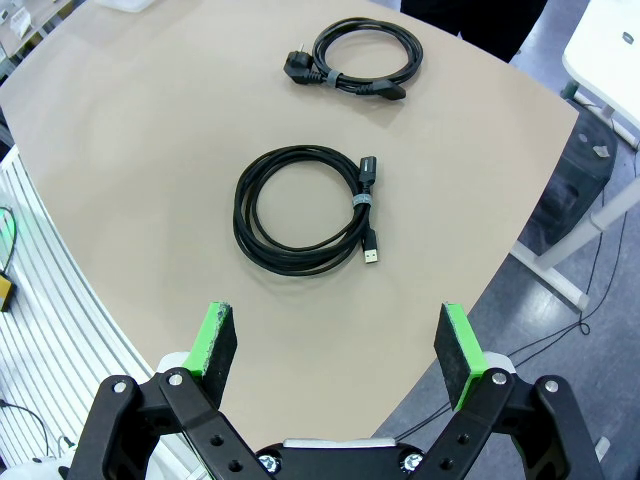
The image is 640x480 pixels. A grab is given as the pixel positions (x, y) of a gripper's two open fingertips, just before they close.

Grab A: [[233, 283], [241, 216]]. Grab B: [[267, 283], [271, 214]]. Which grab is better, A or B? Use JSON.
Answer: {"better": "B", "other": "finger_hits_object"}

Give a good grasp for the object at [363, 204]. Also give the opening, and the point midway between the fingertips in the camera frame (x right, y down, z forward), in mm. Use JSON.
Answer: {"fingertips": [[229, 210], [268, 209]], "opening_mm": 46, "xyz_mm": [-80, -42, 392]}

